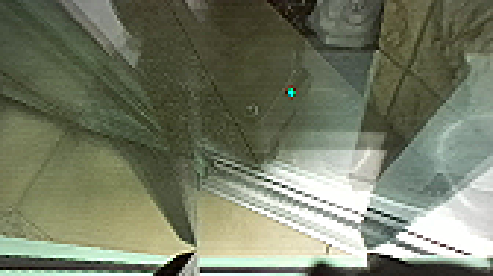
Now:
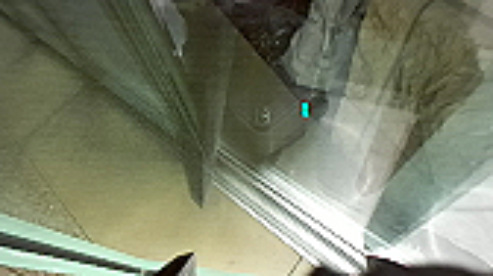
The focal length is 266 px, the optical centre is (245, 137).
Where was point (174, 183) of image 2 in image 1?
[211, 148]
